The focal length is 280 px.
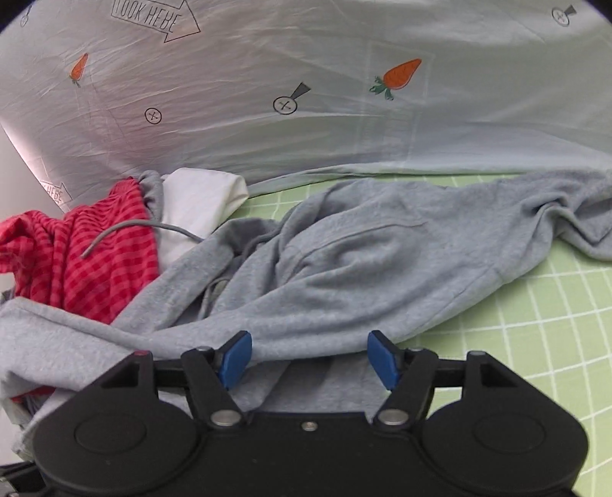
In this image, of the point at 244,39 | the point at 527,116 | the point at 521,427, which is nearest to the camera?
the point at 521,427

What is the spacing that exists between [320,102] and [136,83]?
0.841 feet

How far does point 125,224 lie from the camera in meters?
0.254

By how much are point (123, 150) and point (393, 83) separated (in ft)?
1.389

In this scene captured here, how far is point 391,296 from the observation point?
0.579ft

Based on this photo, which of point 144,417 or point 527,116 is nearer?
point 144,417

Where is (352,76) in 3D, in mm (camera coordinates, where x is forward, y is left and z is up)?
(272, -46, 215)

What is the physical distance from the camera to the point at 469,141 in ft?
1.061

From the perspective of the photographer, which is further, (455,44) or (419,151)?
(419,151)

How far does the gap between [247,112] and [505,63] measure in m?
0.339

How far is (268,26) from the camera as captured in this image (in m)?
0.219

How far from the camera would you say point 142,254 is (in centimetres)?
25.6

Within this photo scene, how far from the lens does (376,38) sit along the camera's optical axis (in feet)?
0.760

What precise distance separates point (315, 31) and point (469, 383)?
0.324 meters

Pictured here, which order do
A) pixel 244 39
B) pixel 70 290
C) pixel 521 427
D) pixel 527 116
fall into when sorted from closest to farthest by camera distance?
pixel 521 427 → pixel 70 290 → pixel 244 39 → pixel 527 116

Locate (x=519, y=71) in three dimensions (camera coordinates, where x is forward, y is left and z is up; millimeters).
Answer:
(227, -267, 249)

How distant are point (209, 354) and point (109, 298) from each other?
21.4 cm

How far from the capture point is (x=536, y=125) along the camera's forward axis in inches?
10.99

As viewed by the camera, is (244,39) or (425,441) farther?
(244,39)

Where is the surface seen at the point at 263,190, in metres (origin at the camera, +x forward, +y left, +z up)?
(0.384, 0.068, 0.104)

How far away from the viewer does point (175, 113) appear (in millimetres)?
312

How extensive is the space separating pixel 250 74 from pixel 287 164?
135 millimetres

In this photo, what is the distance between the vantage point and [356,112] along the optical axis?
0.308 m
